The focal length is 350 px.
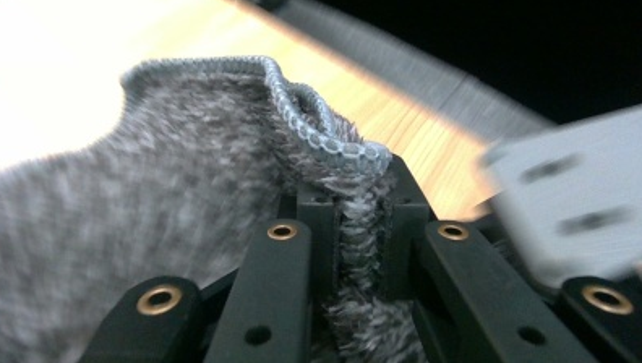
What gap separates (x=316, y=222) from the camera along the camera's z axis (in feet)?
0.287

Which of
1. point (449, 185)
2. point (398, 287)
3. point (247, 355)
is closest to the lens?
point (247, 355)

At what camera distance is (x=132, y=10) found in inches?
14.38

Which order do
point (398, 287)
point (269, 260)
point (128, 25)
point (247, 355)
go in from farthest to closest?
point (128, 25), point (398, 287), point (269, 260), point (247, 355)

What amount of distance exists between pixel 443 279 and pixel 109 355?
56 millimetres

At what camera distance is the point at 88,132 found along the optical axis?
27.0 cm

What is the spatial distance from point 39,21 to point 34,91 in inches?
3.83

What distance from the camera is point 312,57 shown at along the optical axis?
369 mm

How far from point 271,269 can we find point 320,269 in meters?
0.027

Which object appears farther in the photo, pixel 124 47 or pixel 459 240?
pixel 124 47

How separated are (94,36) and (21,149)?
140mm

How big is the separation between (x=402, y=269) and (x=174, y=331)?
0.183 feet

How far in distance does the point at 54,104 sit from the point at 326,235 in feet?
0.969

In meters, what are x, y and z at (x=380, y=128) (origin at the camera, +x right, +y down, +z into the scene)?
(0.054, -0.048, 0.321)

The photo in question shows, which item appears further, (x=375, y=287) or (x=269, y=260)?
(x=375, y=287)

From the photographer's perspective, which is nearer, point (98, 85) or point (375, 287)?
point (375, 287)

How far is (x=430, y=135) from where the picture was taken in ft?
1.070

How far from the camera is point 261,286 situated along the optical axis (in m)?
0.061

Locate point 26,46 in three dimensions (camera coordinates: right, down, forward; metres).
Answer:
(-0.258, -0.119, 0.312)

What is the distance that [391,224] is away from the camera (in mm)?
86

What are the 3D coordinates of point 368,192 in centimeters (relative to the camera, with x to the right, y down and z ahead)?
(1.2, 0.3, 9.1)

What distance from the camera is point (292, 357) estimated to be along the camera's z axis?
0.152ft

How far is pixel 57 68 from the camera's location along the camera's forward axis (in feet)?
0.993
